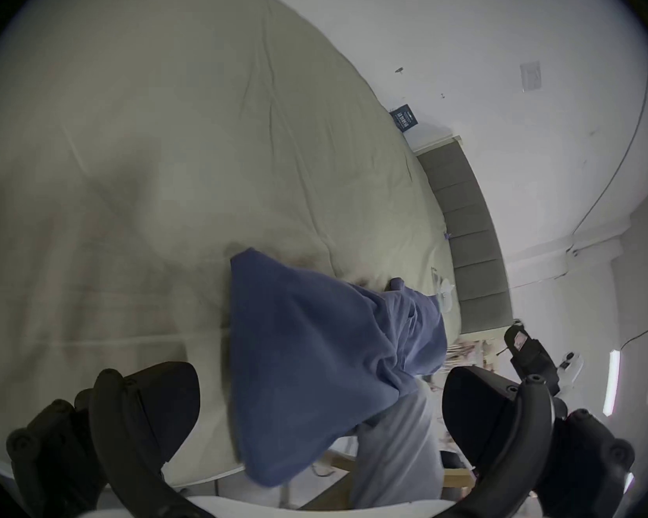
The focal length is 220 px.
1. If I'm looking through this camera, how far away is the surface at (295,249) (inches)?
6
2. depth of the surface at (465,208)
Answer in inches.
40
3. How far is the surface at (302,179) from where the picture was taken (inches)?
7
4. Need to know the nearer one: the surface at (358,75) or the surface at (143,243).
surface at (143,243)
